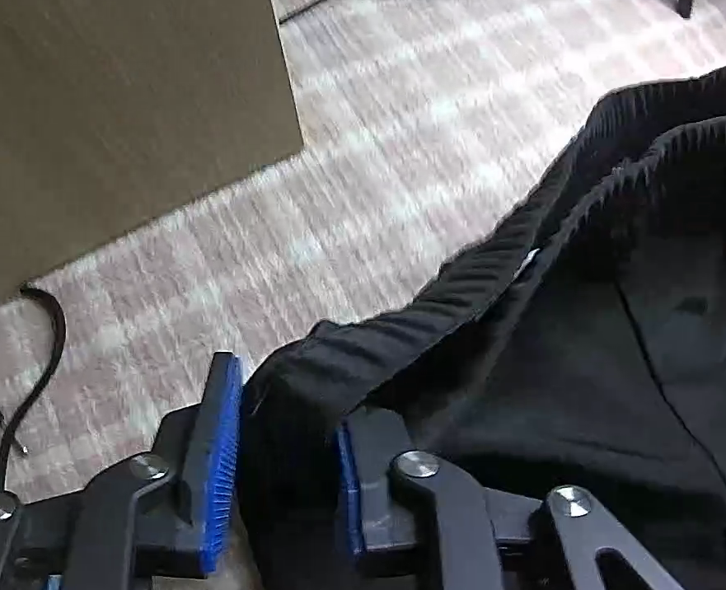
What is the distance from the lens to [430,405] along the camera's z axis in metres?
0.172

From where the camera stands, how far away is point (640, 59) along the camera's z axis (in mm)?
234

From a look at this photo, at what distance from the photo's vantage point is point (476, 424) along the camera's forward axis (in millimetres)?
181

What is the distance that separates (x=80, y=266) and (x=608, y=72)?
0.274m

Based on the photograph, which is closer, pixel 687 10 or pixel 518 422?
pixel 518 422

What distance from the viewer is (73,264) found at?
0.188 metres

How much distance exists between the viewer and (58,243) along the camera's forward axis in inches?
6.86

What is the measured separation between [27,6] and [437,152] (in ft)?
0.548

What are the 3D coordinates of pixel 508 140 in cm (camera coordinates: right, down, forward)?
(6.7, -6.7, 21.5)

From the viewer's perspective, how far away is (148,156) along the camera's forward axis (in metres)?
0.163

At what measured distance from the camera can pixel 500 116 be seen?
0.218 m

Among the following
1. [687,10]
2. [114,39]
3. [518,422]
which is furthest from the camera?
[687,10]

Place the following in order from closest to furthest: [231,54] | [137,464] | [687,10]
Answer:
1. [137,464]
2. [231,54]
3. [687,10]

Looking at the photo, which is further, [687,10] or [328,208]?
[687,10]

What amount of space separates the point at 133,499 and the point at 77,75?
114 millimetres

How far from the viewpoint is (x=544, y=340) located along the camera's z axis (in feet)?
0.643

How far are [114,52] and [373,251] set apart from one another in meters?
0.120

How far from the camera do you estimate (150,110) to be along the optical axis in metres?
0.146

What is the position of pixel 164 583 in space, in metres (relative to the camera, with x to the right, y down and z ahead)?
(-0.071, 0.116, 0.165)

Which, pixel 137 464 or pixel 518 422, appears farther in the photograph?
pixel 518 422

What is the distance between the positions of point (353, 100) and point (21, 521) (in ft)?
0.663

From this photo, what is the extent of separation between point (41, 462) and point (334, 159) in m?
0.177

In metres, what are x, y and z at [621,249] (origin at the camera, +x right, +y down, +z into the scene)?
(0.117, -0.017, 0.207)
